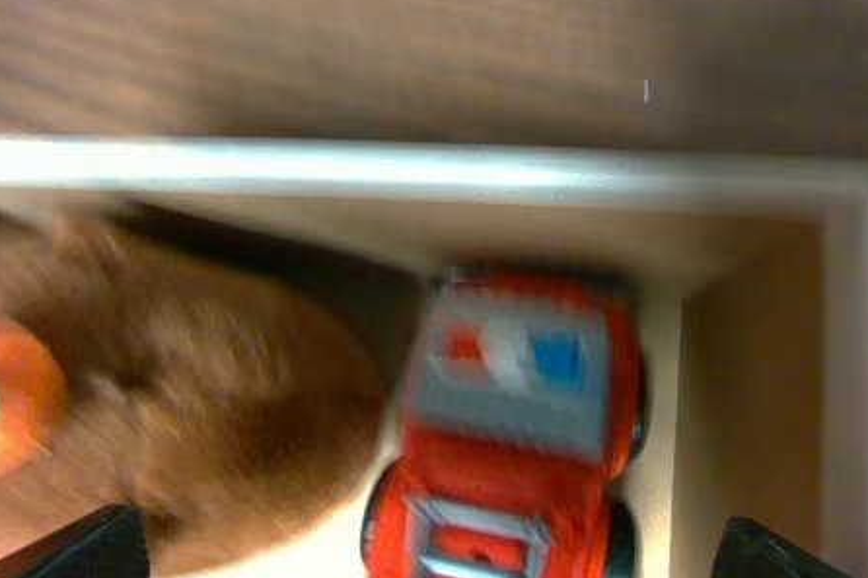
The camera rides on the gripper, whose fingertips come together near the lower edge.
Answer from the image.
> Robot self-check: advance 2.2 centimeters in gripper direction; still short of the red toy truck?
Yes
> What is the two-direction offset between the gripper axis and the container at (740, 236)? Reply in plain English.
It's 6.1 centimeters right and 3.8 centimeters up.
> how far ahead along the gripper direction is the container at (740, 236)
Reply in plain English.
I'd say 4.6 centimeters.
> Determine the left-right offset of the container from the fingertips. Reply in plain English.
6.1 centimeters right or so.
